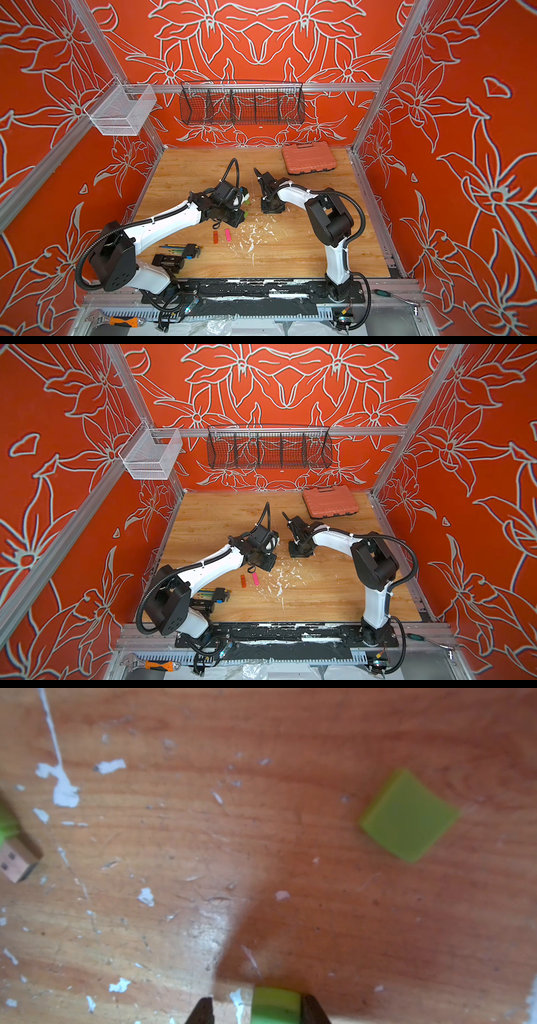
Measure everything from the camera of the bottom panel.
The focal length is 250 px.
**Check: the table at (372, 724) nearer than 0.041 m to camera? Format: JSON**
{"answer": false}

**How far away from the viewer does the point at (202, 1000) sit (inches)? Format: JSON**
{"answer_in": 3.4}

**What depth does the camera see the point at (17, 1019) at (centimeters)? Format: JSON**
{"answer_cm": 11.9}

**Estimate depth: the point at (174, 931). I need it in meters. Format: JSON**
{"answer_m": 0.095}

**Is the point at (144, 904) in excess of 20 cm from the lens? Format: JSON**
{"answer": false}

